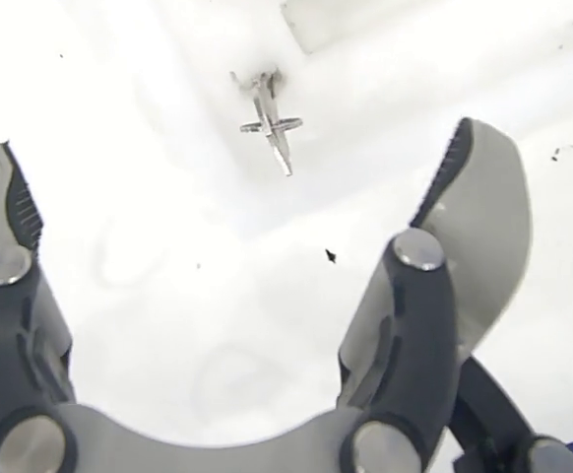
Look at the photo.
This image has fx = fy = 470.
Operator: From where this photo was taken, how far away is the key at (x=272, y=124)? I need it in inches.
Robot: Approximately 6.3 inches.
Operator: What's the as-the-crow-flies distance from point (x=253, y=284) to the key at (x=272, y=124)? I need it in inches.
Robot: Approximately 3.9 inches.
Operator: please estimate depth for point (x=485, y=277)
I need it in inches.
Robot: Approximately 3.5 inches.
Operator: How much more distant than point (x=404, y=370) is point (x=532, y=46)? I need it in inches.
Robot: Approximately 2.7 inches.
